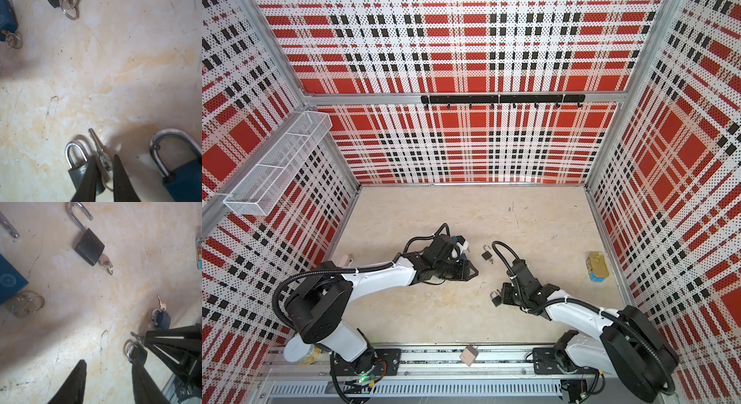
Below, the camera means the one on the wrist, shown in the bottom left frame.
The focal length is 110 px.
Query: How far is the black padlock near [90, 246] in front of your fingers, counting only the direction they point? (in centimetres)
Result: The black padlock near [90, 246]: 8.7 cm.
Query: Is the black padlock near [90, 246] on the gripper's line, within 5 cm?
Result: No
